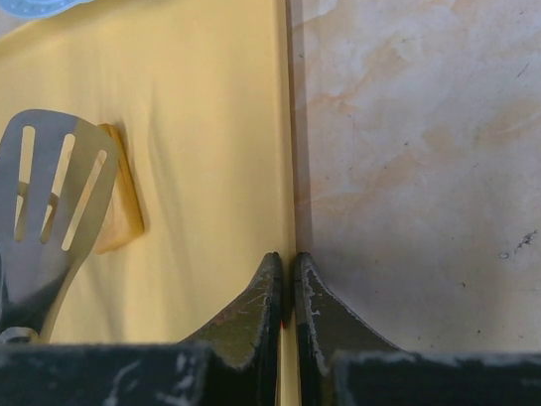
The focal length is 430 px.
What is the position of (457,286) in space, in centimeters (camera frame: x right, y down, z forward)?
(5.4, 2.4, 12.0)

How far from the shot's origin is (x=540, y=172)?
0.105m

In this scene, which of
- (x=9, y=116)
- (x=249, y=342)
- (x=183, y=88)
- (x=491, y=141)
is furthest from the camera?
(x=9, y=116)

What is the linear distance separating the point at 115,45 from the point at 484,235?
181 mm

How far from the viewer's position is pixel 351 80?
5.42 inches

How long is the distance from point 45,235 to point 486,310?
187mm

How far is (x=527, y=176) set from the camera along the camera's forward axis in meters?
0.107

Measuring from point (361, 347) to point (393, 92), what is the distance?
0.085m

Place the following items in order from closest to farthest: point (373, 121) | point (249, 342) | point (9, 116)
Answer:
1. point (249, 342)
2. point (373, 121)
3. point (9, 116)

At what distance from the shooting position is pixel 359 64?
136mm

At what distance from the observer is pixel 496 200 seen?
4.41 inches

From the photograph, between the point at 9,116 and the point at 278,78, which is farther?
the point at 9,116

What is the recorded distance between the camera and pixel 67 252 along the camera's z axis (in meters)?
0.205

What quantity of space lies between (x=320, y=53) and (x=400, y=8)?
0.098ft

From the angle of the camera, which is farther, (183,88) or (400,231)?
(183,88)

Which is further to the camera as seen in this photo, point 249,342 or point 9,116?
point 9,116

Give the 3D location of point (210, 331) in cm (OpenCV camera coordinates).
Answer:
(-1.1, 2.5, 8.4)

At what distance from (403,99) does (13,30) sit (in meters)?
0.243

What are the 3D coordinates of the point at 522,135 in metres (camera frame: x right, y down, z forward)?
(0.066, -0.018, 0.107)

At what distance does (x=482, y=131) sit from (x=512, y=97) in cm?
1.1

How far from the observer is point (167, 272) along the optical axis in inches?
7.64

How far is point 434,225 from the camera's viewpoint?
12.3cm

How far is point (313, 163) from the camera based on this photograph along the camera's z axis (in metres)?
0.148
